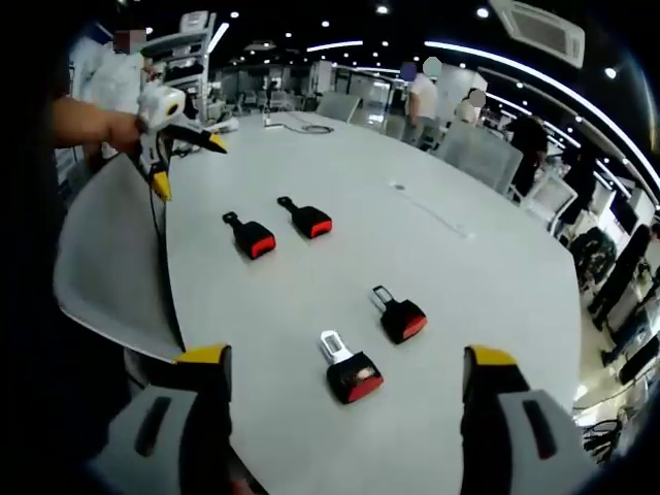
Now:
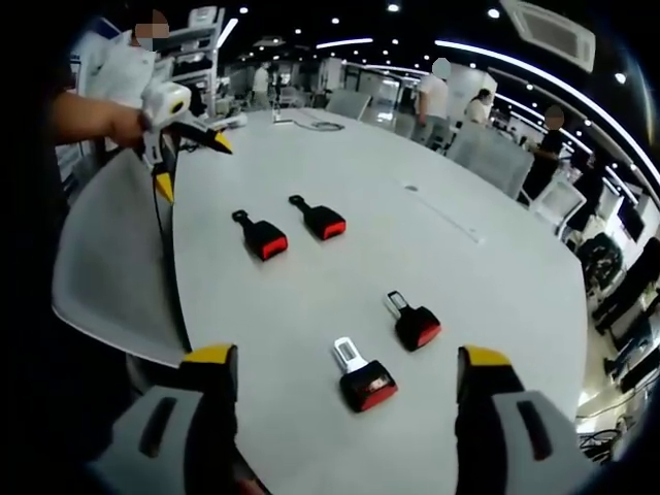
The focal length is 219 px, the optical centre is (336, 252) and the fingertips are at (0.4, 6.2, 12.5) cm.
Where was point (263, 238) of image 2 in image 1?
[252, 238]
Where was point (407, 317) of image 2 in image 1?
[393, 310]
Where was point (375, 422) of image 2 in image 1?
[364, 414]
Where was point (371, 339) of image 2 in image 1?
[357, 332]
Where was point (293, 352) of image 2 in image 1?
[282, 346]
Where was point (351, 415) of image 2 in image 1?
[338, 407]
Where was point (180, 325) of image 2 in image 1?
[174, 323]
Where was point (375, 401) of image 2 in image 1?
[362, 392]
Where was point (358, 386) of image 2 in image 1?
[344, 378]
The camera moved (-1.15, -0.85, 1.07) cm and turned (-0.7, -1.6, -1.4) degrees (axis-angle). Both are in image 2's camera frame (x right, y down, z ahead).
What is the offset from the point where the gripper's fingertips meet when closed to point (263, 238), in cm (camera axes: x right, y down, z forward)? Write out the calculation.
In image 1: (252, 238)
Lens distortion: small
With the camera's turn undone = (252, 238) rotated by (0.7, 1.6, 1.4) degrees = (259, 234)
Parallax in x = 259 - 263 = -4 px, too small to triangulate
Depth ≈ 31.4 cm
Right of the camera ≈ -10.9 cm
Down from the camera ≈ -2.1 cm
From the fingertips = (right, down, depth) - fingertips = (-10.9, -2.1, 31.4) - (0.4, 6.2, 12.5) = (-11.3, -8.3, 18.9) cm
Would the fingertips close on that exact spot? no
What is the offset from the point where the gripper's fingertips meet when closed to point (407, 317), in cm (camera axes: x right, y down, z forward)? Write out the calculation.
In image 1: (393, 310)
Lens distortion: small
With the camera's turn undone = (393, 310) rotated by (0.7, 1.6, 1.4) degrees = (398, 309)
Parallax in x = 398 - 407 = -9 px, too small to triangulate
Depth ≈ 25.8 cm
Right of the camera ≈ 9.0 cm
Down from the camera ≈ 8.2 cm
From the fingertips = (right, down, depth) - fingertips = (9.0, 8.2, 25.8) - (0.4, 6.2, 12.5) = (8.6, 2.0, 13.3) cm
Would the fingertips close on that exact spot? no
